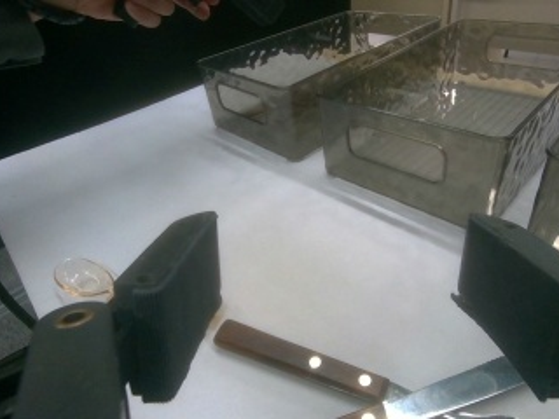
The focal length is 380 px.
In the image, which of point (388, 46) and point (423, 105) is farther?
point (423, 105)

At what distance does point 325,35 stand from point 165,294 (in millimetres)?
539

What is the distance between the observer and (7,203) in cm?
39.8

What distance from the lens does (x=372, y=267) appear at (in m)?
0.253

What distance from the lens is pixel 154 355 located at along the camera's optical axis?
0.068 meters

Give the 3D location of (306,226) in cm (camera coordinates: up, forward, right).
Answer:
(-1.3, 29.8, 2.2)

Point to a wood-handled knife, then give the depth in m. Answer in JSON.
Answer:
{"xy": [306, 358], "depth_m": 0.198}

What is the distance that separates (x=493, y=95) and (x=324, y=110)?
0.821ft

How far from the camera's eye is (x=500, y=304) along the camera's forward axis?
0.083 metres

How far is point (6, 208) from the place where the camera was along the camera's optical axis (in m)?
0.390

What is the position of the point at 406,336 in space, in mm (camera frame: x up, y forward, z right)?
(-71, 208, 71)

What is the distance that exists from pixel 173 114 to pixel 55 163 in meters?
0.153

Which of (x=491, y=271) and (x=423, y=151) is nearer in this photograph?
(x=491, y=271)

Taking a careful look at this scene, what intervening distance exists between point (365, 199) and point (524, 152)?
11.9 cm

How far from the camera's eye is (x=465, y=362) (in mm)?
191

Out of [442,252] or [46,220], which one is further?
[46,220]

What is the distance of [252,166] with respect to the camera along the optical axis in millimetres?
384

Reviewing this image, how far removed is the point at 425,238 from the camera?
0.873ft
